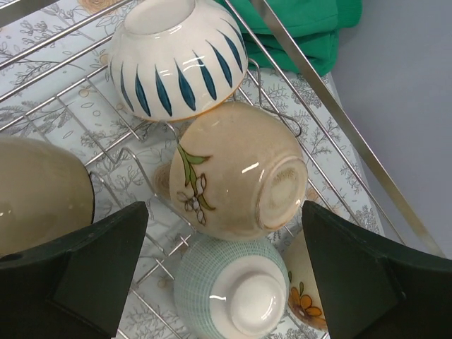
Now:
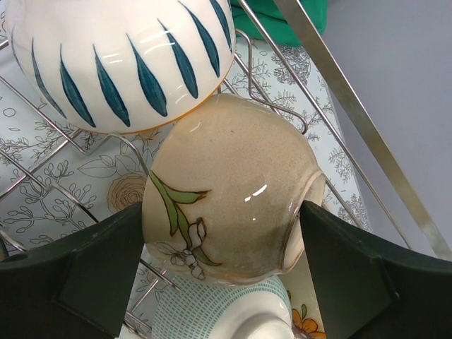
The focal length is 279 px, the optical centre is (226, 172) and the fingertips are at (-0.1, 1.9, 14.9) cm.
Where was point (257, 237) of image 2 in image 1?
[238, 191]
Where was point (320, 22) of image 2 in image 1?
[328, 58]
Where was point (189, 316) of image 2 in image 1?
[202, 266]
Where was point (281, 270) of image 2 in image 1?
[260, 225]
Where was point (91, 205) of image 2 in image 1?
[141, 183]
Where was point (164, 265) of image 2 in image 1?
[181, 213]
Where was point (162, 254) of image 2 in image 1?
[179, 202]
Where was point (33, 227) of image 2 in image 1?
[101, 192]
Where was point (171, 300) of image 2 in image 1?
[190, 255]
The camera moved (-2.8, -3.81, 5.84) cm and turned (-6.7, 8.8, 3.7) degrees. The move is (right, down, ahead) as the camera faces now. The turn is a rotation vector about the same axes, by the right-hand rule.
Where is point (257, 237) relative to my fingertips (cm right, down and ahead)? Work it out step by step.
Same point in image 1: (238, 191)
Lens distortion: small
Corrected for the turn = (238, 191) rotated by (6.7, -8.8, -3.7) degrees = (195, 159)
Disparity in y = 159 - 237 = -78 px
Pixels from centre = 159 - 172 = -13 px
Depth = (focal length * move down - pixels from centre * move ahead) / disparity = (279 * (-3.81) - (-13) * 5.84) / (-78) = (-1062.99 - (-75.92)) / (-78) = -987.07 / (-78) = 12.7 cm
Right of the camera = (x - centre x) * depth / focal length = (257 - 226) * 12.7 / 279 = 1.4 cm
Down from the camera = (y - centre y) * depth / focal length = (237 - 172) * 12.7 / 279 = 3.0 cm
From the fingertips = (right, down, depth) - fingertips = (1.4, 3.0, 12.7) - (-0.1, 1.9, 14.9) = (1.5, 1.1, -2.2) cm
Would the fingertips close on that exact spot? maybe
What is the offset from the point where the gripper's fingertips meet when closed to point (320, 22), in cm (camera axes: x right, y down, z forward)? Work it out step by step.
Same point in image 1: (328, 58)
Lens distortion: small
Corrected for the turn = (328, 58) rotated by (6.7, -8.8, -3.7) degrees = (277, 18)
Disparity in x = 277 - 320 = -43 px
Pixels from centre = 277 - 226 = 51 px
Depth = (focal length * move right - pixels from centre * move ahead) / disparity = (279 * (-2.8) - 51 * 5.84) / (-43) = (-781.2 - 297.84) / (-43) = -1079.04 / (-43) = 25.1 cm
Right of the camera: about 8.6 cm
Down from the camera: about -13.7 cm
From the fingertips = (right, down, depth) - fingertips = (8.6, -13.7, 25.1) - (-0.1, 1.9, 14.9) = (8.7, -15.6, 10.2) cm
Would the fingertips close on that exact spot? no
